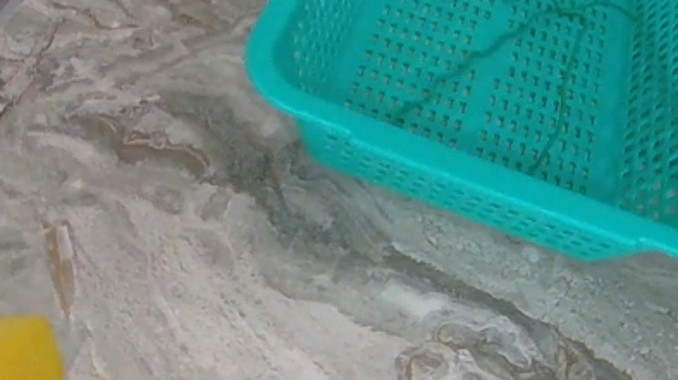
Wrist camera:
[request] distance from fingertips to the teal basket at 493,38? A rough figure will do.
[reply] Around 16 in to the teal basket at 493,38.
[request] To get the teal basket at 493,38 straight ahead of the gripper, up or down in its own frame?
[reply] Move the gripper down.
